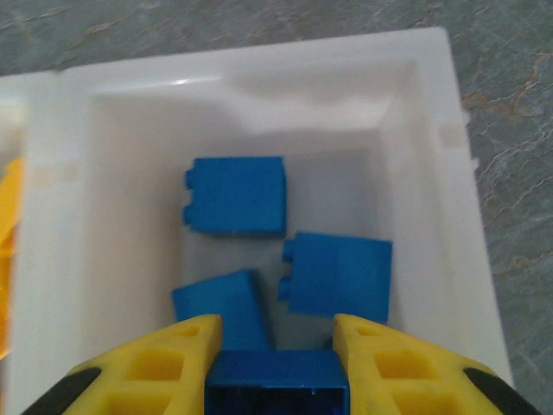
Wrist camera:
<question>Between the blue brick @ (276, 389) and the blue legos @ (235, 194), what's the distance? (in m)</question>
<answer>approximately 0.085 m</answer>
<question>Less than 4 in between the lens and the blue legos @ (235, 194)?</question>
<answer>no</answer>
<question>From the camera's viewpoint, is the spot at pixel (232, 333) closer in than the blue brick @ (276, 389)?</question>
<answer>no</answer>
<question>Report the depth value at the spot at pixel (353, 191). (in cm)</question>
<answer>approximately 16.9 cm</answer>
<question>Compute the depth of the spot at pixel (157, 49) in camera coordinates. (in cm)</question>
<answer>approximately 19.7 cm</answer>
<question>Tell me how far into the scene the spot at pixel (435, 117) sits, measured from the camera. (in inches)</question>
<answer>approximately 3.8 in</answer>
